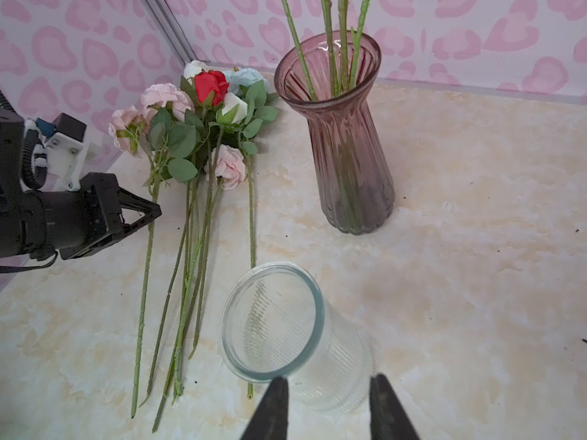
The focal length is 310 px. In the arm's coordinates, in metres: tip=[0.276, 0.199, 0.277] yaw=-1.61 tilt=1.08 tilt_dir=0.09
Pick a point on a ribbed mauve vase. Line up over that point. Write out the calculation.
Ribbed mauve vase: pixel (355, 182)
Where the gripper would land: (387, 425)
Offset right in the picture ≈ -0.003 m
Offset up in the picture ≈ 0.210 m
Picture right, in the arm's axes = (cos(yaw), sin(yaw)) = (cos(-1.61), sin(-1.61)) = (-0.039, -0.999)
Picture up, in the arm's axes = (-sin(yaw), cos(yaw)) = (0.999, -0.039)
Move = offset right · picture right + offset up · picture up = -0.003 · (-0.039, -0.999) + 0.210 · (0.999, -0.039) = (0.210, -0.005) m
Target = tip + move = (0.276, 0.199) + (0.210, -0.005) = (0.486, 0.194) m
Distance to move = √(0.210² + (-0.005)²) = 0.210 m
Lined up to begin with (within 0.02 m)? 0.210 ≥ 0.02, so no
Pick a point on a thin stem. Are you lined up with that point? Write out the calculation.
Thin stem: pixel (302, 58)
Where the gripper would land: (387, 425)
Offset right in the picture ≈ -0.032 m
Offset up in the picture ≈ 0.268 m
Picture right, in the arm's axes = (cos(yaw), sin(yaw)) = (cos(-1.61), sin(-1.61)) = (-0.039, -0.999)
Picture up, in the arm's axes = (-sin(yaw), cos(yaw)) = (0.999, -0.039)
Move = offset right · picture right + offset up · picture up = -0.032 · (-0.039, -0.999) + 0.268 · (0.999, -0.039) = (0.269, 0.022) m
Target = tip + move = (0.276, 0.199) + (0.269, 0.022) = (0.545, 0.221) m
Distance to move = √(0.269² + 0.022²) = 0.270 m
Lined up (within 0.02 m)? 0.270 ≥ 0.02, so no
